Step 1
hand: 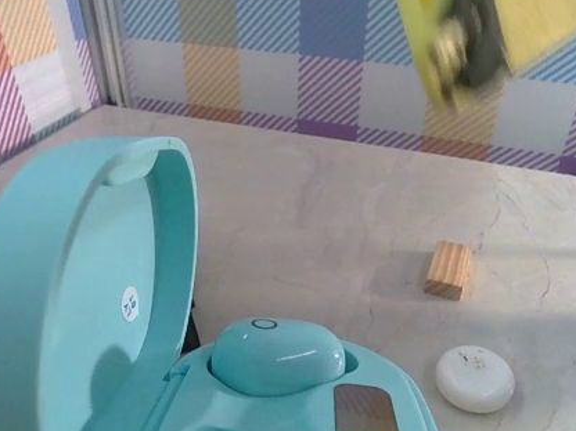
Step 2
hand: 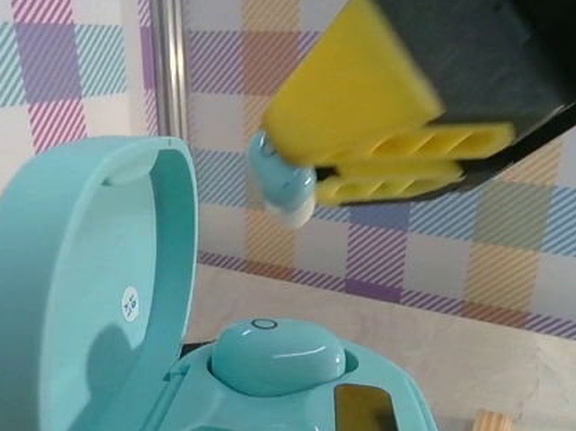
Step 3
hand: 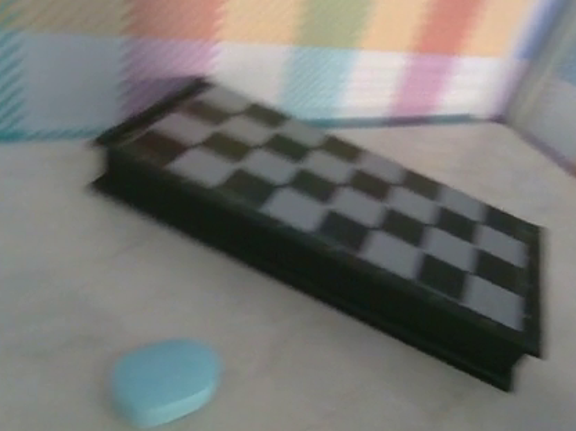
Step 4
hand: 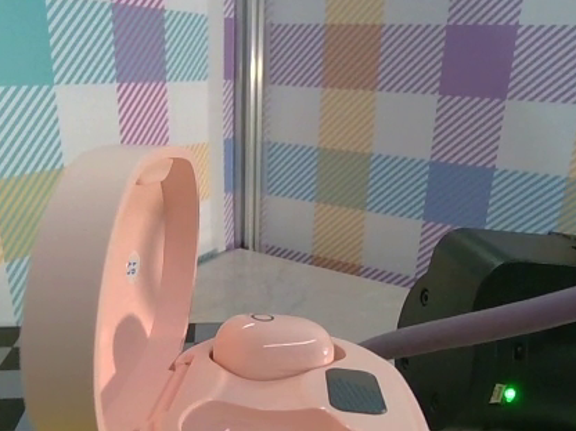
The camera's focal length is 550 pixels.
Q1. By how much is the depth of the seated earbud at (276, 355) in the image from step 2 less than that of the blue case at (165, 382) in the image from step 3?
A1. 20.8 cm

